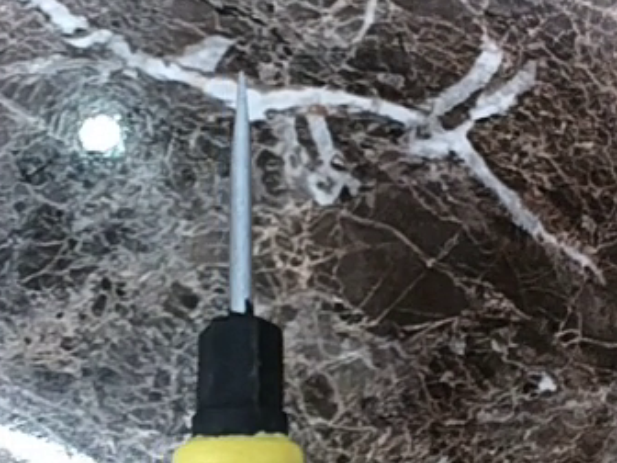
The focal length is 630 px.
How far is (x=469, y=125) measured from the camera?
0.14 metres

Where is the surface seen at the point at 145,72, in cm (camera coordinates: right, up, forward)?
(-3.9, 3.9, 14.7)

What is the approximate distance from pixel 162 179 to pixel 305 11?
5.2 cm

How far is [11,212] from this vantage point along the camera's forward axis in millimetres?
152

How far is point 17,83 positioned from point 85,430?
0.09 meters

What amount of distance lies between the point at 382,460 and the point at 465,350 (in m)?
0.03

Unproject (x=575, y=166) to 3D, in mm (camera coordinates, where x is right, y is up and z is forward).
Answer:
(60, 15, 132)

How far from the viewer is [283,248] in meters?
0.14

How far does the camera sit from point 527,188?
13.4 cm

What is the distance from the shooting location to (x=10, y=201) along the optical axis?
0.499 feet

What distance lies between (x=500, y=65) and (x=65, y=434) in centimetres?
14.0

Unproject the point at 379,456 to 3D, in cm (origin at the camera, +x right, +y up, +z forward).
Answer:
(1.7, -5.1, 13.7)

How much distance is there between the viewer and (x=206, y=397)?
86 millimetres

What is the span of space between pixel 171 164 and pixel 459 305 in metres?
0.07

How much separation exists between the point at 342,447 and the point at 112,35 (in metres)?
0.12

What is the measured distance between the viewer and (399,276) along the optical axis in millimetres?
138

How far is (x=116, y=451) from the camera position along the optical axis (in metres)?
0.15

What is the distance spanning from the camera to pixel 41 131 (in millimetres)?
151
